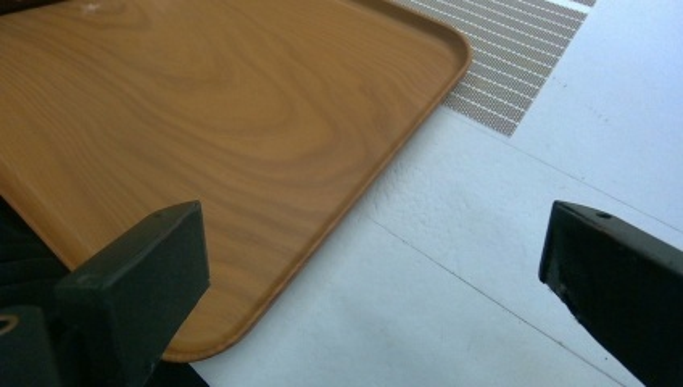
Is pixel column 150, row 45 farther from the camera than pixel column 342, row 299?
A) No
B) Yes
B
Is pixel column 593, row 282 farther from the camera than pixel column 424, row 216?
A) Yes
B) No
B
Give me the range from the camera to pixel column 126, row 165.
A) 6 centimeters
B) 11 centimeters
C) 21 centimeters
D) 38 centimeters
C
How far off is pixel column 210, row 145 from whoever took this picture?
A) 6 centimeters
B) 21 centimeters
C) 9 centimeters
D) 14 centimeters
B
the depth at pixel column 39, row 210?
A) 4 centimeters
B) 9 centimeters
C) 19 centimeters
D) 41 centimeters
C
